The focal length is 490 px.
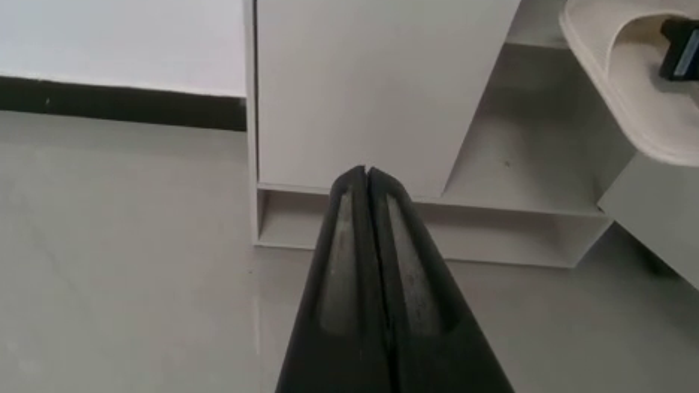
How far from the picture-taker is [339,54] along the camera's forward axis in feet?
1.772

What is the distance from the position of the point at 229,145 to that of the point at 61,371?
475mm

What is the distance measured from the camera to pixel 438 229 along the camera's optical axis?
33.94 inches

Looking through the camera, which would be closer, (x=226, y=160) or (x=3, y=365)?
(x=3, y=365)

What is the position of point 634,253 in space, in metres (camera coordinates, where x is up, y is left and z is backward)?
(-0.105, -0.522, -0.908)

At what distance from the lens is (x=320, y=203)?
85.7 cm

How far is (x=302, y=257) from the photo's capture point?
805mm

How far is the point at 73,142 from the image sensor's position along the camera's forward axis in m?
0.882

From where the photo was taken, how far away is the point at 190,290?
0.735 m

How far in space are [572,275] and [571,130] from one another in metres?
0.253

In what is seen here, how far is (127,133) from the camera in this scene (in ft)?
2.989

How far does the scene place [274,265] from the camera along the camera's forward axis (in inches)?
31.01

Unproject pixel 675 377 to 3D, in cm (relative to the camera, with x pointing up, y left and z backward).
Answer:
(-28.0, -50.5, -76.0)

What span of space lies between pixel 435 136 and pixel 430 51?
4.97 inches

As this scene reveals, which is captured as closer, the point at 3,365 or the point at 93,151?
the point at 3,365

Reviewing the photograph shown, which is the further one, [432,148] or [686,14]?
[432,148]

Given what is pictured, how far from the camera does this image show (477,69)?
0.565 meters

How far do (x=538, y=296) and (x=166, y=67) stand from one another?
0.768m

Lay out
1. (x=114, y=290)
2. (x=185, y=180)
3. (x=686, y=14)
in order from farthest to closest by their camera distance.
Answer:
(x=185, y=180), (x=114, y=290), (x=686, y=14)

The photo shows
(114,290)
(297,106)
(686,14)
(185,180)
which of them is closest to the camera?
(686,14)

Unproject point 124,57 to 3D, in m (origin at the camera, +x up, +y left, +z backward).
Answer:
(0.250, 0.405, -0.852)

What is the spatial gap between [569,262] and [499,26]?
1.634ft

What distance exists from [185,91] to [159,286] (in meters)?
0.377
